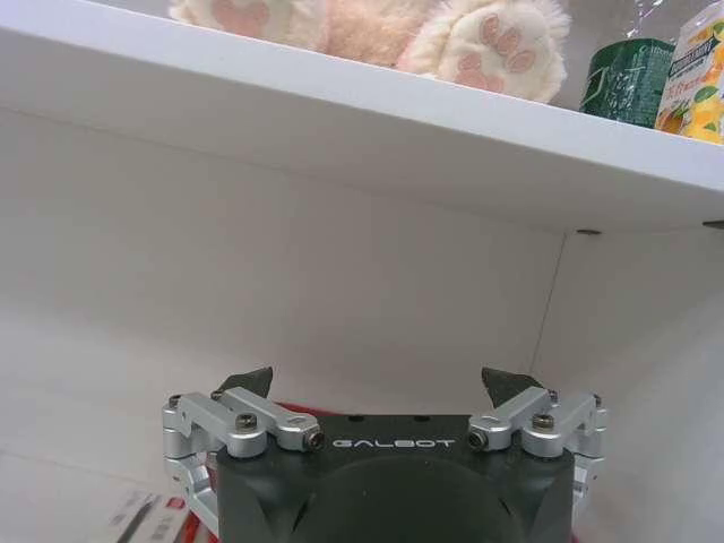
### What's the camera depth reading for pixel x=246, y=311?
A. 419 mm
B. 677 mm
A.

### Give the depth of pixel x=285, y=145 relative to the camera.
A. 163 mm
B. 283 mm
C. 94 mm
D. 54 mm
B.

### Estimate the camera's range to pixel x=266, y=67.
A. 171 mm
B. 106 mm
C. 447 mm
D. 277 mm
A.

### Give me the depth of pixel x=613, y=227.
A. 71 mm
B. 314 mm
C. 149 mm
B.

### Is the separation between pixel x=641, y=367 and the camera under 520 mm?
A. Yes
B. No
A.

